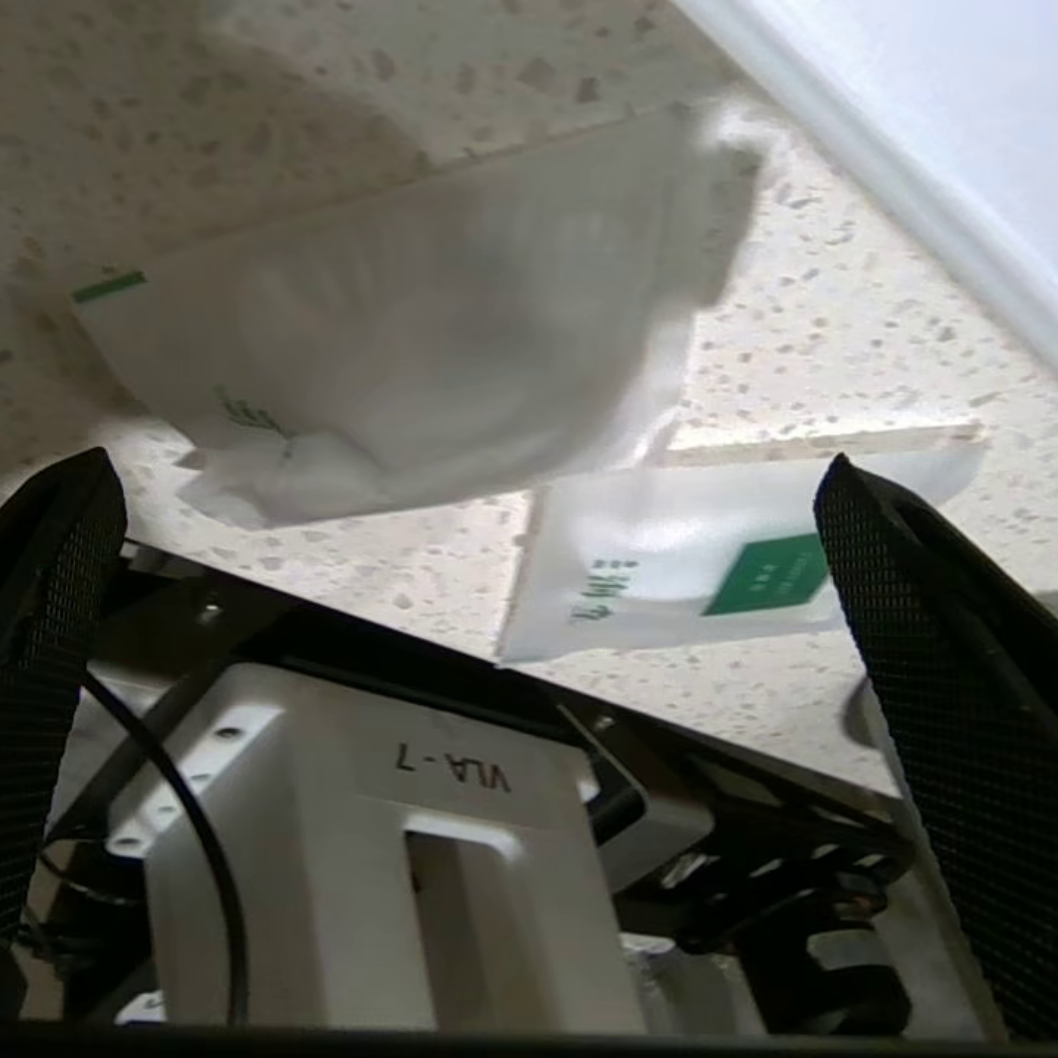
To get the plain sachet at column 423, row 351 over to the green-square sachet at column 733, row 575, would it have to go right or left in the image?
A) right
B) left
A
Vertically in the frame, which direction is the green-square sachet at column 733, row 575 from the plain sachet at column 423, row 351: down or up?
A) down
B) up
A
